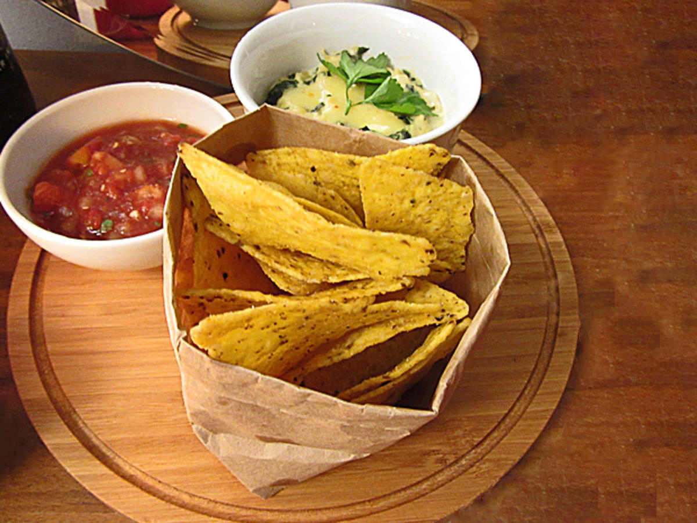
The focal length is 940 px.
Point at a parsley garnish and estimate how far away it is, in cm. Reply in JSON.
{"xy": [376, 83], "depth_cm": 43.9}
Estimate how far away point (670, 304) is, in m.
0.43
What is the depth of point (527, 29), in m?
0.61
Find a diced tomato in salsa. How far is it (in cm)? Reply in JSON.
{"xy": [109, 181], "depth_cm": 40.4}
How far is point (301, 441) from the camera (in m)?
0.33
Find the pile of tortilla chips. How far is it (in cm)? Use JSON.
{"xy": [323, 265], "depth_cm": 34.7}
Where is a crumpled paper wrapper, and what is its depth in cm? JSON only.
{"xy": [292, 412], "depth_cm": 31.2}
